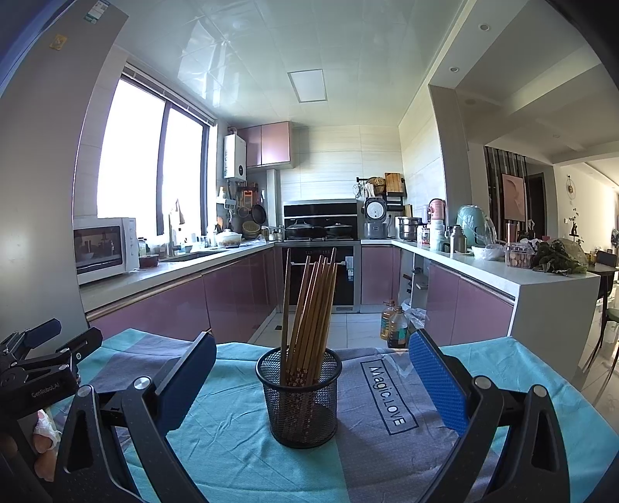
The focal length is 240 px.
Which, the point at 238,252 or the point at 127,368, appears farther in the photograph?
the point at 238,252

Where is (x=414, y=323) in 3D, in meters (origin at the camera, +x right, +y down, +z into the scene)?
(0.737, 0.396, 1.551)

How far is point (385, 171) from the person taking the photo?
268.7 centimetres

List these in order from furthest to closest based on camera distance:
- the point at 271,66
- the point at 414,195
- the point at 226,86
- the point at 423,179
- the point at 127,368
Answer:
the point at 414,195 > the point at 423,179 > the point at 226,86 > the point at 271,66 > the point at 127,368

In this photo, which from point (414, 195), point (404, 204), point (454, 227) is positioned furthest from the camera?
point (404, 204)

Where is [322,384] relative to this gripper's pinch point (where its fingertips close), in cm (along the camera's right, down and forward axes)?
(0.9, 6.6, 6.3)

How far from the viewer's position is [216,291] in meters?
1.330

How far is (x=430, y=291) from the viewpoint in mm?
1332

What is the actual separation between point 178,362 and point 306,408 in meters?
0.160

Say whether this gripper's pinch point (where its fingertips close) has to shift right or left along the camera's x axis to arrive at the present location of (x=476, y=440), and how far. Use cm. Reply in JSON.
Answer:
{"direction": "right", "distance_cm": 4.3}

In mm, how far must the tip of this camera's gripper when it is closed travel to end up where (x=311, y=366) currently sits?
138

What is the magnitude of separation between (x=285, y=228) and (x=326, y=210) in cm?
53.0

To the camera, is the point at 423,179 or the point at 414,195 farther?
the point at 414,195

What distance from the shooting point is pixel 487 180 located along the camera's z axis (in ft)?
7.859

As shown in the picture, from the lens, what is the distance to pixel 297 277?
251.7 cm

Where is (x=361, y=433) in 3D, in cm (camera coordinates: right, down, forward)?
(5.7, 18.9, 22.1)

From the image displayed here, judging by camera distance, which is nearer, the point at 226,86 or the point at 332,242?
the point at 226,86

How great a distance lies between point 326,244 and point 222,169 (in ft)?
4.623

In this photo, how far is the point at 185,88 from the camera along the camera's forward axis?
141.7cm

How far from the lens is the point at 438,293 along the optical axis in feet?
3.853

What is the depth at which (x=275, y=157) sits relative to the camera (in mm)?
2576

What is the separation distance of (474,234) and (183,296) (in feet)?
5.827

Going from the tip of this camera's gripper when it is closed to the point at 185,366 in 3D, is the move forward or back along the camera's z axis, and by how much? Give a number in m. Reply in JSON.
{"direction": "back", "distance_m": 0.053}

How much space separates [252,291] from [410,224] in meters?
1.504

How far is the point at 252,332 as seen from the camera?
1.881 meters

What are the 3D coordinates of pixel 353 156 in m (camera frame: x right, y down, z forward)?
(0.522, -1.393, 2.700)

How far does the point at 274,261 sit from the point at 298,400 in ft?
7.691
